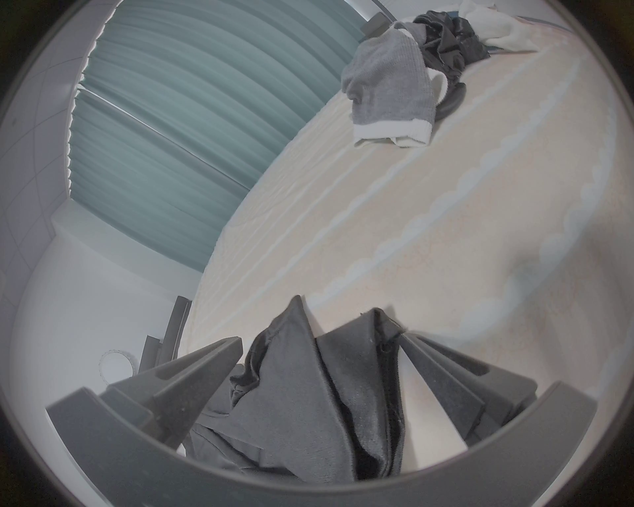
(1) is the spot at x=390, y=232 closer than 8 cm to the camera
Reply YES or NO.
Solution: NO
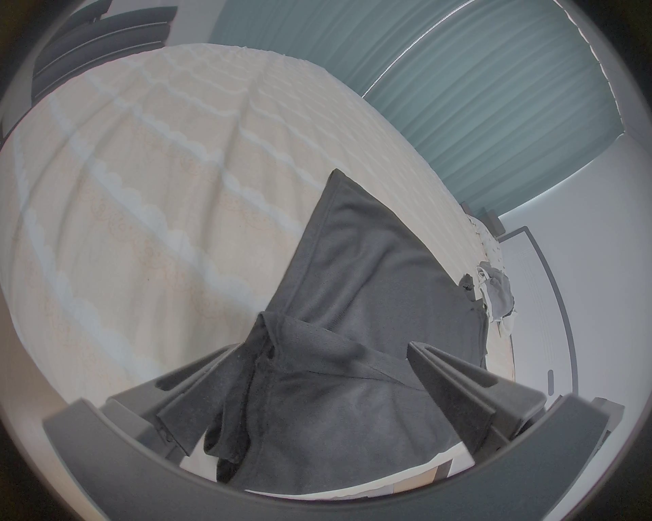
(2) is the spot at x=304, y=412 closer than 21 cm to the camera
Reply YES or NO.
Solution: YES
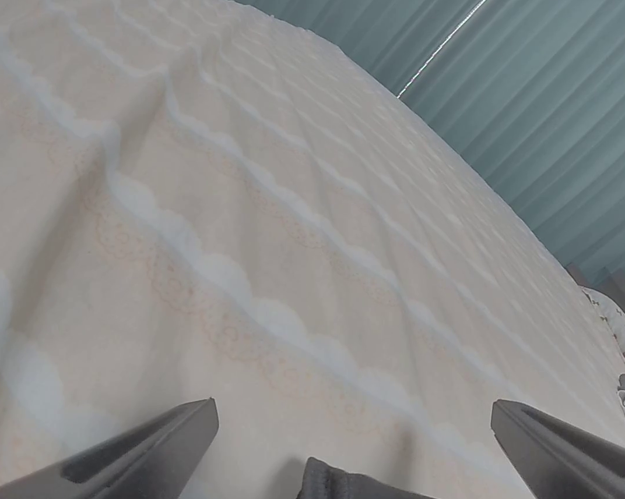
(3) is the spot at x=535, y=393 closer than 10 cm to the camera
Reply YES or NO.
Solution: NO
